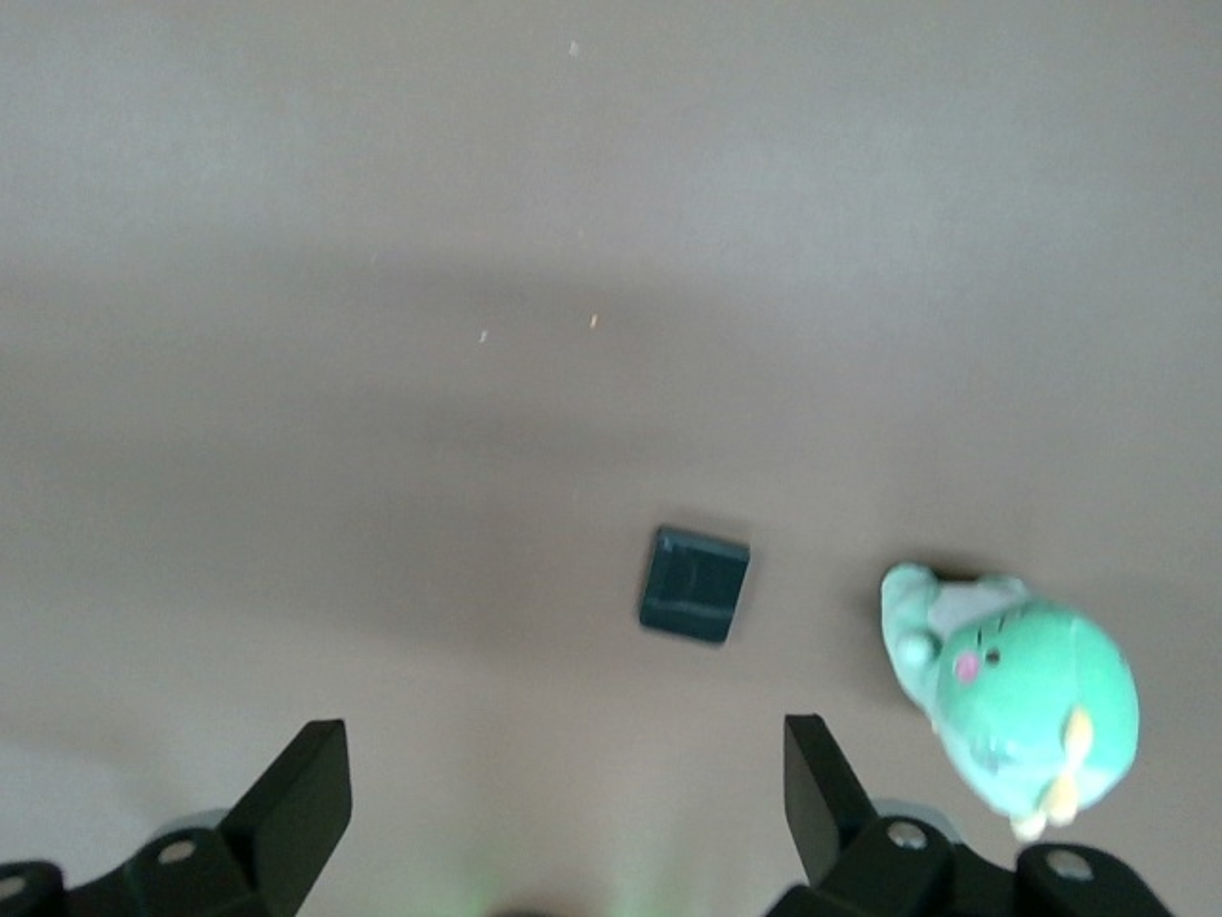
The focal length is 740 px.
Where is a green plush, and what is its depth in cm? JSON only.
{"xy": [1024, 688], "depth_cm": 39.4}
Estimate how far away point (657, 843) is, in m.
0.657
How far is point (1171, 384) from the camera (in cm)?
49.4
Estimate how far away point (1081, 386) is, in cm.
50.2
